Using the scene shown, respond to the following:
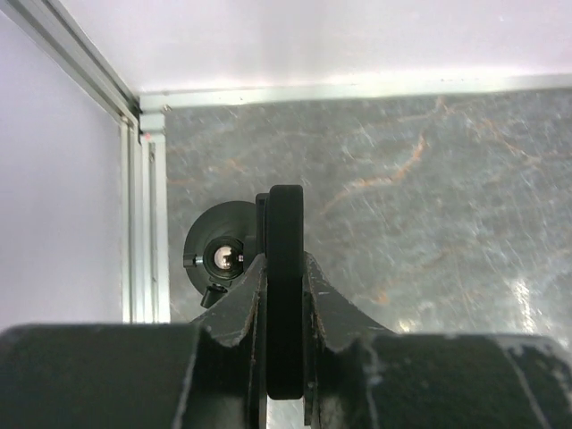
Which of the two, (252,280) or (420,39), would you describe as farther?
(420,39)

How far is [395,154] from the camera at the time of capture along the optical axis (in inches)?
18.40

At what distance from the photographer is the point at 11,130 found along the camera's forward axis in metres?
0.27

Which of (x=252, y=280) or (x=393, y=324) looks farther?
(x=393, y=324)

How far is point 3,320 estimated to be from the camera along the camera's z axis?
0.25 meters

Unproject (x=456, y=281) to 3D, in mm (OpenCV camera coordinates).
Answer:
(210, 85, 444)

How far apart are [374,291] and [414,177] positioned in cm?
16.0

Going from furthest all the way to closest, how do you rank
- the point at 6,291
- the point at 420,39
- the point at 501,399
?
the point at 420,39 > the point at 6,291 > the point at 501,399

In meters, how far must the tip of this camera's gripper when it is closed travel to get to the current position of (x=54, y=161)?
0.29

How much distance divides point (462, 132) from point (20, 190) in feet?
1.65

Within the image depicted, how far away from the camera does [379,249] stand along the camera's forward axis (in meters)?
0.45

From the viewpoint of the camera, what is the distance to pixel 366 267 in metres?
0.44

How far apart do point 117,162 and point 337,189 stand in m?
0.29

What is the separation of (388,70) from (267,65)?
0.16m

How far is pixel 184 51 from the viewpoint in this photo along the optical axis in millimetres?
398

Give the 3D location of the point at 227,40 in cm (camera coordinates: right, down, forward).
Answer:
(-7.1, -19.5, 38.7)

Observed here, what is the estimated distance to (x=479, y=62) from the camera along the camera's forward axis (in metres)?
0.47

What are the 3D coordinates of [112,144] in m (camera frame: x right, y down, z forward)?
(-0.230, -0.092, 0.447)

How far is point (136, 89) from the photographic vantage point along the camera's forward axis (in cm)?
46.4

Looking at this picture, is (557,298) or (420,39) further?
(557,298)

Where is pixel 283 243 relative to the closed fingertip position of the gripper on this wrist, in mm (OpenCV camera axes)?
(-1, -8, -22)

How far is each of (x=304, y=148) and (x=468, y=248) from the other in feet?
0.82

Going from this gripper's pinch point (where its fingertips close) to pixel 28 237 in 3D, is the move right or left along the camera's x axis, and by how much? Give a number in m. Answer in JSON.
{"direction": "left", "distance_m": 0.214}

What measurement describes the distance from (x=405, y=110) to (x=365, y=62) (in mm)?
87

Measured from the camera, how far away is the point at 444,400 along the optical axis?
0.099 ft

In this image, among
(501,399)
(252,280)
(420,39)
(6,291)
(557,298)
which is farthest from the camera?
(557,298)

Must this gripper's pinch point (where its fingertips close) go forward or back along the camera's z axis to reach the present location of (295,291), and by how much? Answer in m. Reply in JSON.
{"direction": "back", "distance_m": 0.027}
